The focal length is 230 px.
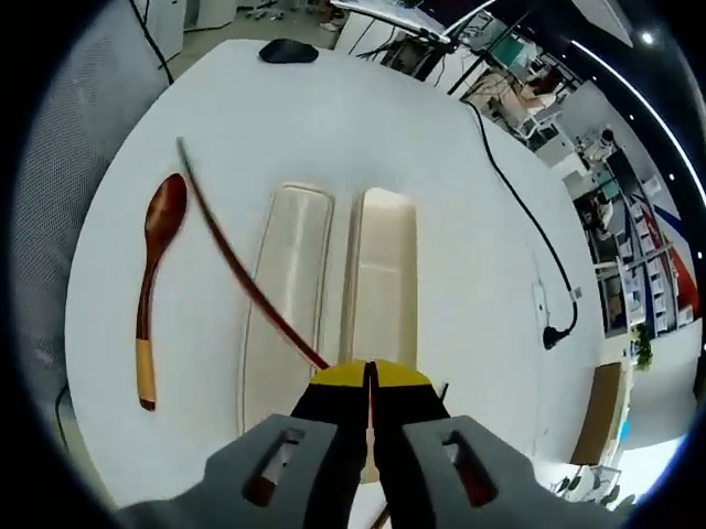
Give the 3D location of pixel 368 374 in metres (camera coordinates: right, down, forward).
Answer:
(0.002, 0.052, 0.095)

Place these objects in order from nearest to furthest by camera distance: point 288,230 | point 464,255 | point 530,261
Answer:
1. point 288,230
2. point 464,255
3. point 530,261

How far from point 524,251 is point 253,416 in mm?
396

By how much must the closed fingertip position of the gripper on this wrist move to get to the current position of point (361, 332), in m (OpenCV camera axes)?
(-0.014, 0.001, 0.040)

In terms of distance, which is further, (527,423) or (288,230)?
(527,423)

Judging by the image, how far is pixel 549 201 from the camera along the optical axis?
464 millimetres

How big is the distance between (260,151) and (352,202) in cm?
10.5

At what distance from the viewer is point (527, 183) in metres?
0.423

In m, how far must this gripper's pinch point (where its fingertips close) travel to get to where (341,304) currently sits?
0.057

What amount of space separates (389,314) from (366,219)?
8.3 cm

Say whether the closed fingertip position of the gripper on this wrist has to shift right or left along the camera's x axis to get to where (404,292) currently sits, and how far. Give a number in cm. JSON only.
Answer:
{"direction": "right", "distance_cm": 2.1}

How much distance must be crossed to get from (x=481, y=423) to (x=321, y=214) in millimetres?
271

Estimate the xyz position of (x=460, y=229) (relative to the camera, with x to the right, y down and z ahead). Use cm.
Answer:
(11.2, -3.2, 25.8)

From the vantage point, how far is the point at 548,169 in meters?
0.610

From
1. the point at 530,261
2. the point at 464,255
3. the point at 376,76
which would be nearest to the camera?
the point at 464,255

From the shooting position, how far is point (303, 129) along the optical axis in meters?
0.223

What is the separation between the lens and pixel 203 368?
0.387ft

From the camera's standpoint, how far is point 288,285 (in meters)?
0.163

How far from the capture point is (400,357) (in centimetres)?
16.8

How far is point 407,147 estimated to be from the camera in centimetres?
27.7

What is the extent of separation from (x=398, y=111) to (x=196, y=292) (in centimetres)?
34.9

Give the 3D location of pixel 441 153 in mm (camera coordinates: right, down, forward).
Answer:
(111, -150, 304)

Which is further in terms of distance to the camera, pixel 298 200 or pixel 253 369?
pixel 298 200

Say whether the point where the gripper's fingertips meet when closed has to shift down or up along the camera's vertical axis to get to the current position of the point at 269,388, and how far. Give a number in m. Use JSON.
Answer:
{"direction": "down", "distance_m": 0.035}

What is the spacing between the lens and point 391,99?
1.035ft

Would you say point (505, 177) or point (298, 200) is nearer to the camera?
point (298, 200)

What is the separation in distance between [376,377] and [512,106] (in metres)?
2.494
